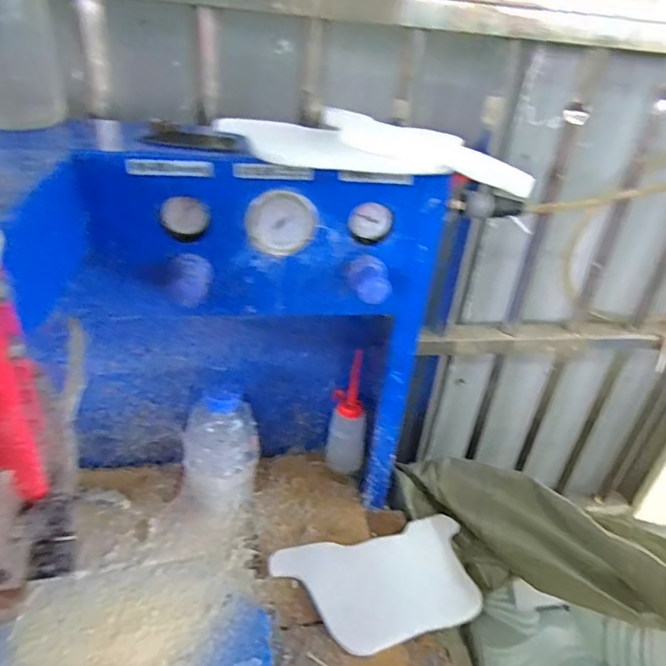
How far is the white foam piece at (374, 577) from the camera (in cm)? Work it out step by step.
Edges: (268, 571), (460, 529)
Real size ≈ 23.3 cm
Apparent size = √((460 − 268)² + (571 − 529)²) = 197 px
Focal length ≈ 520 px
Distance from the camera = focal length × real size ÷ apparent size = 520 × 23.3 ÷ 197 = 61.5 cm
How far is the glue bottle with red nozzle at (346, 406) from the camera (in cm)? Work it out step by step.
Edges: (357, 349), (347, 475)
Real size ≈ 17.1 cm
Apparent size = √((357 − 347)² + (475 − 349)²) = 126 px
Distance from the camera = focal length × real size ÷ apparent size = 520 × 17.1 ÷ 126 = 70.6 cm
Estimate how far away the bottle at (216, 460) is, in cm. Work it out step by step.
Edges: (221, 389), (221, 515)
Real size ≈ 15.4 cm
Apparent size = 515 − 389 = 126 px
Distance from the camera = focal length × real size ÷ apparent size = 520 × 15.4 ÷ 126 = 63.6 cm
